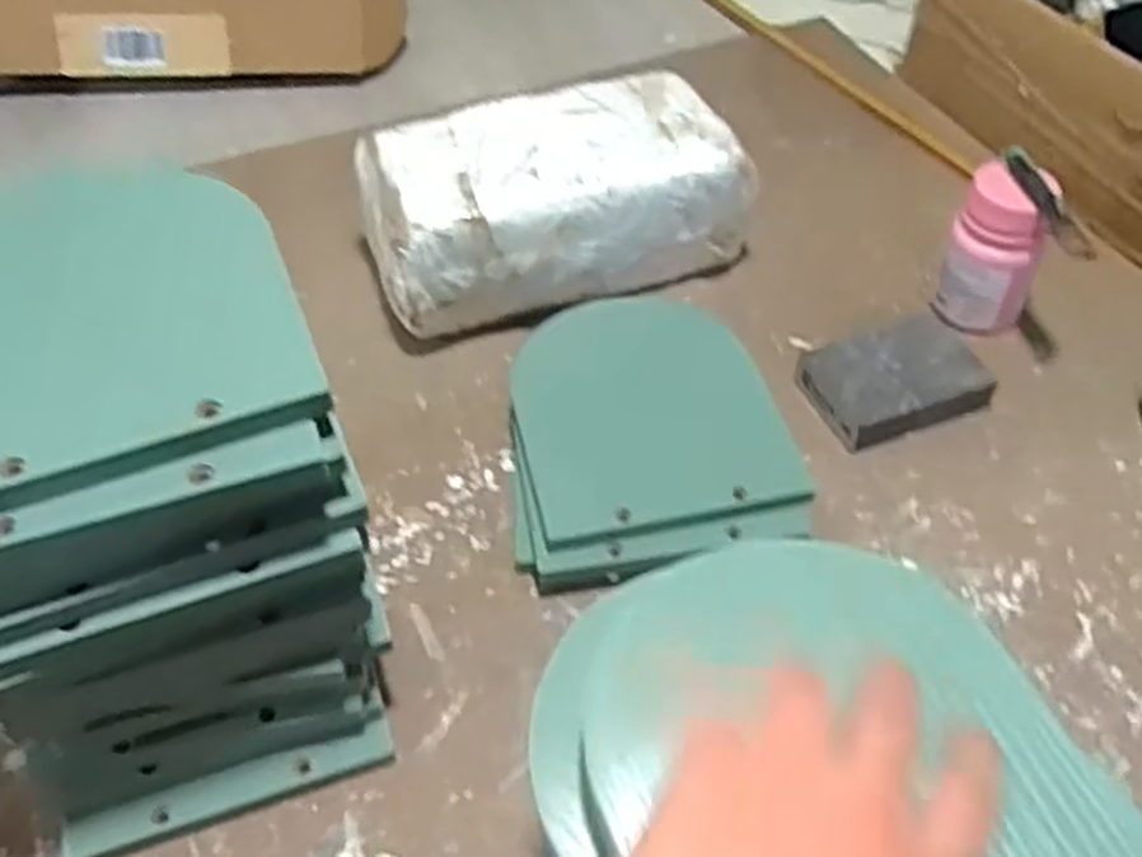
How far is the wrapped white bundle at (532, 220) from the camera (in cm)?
67.8
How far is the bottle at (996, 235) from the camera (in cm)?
64.3
